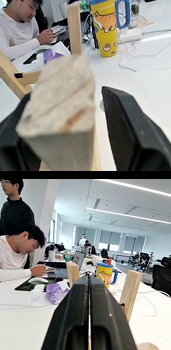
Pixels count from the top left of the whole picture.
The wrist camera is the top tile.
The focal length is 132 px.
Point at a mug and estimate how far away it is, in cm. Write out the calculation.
Position in the image: (106, 23)
Opposite edges: (94, 28), (129, 21)
Apparent size = sqrt((129 - 94)^2 + (28 - 21)^2) = 36 px
Actual size: about 13.4 cm
Distance = focal length * actual size / apparent size = 132 * 13.4 / 36 = 49.1 cm
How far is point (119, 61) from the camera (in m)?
0.493
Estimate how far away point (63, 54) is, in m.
0.553
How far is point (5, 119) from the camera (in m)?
0.065
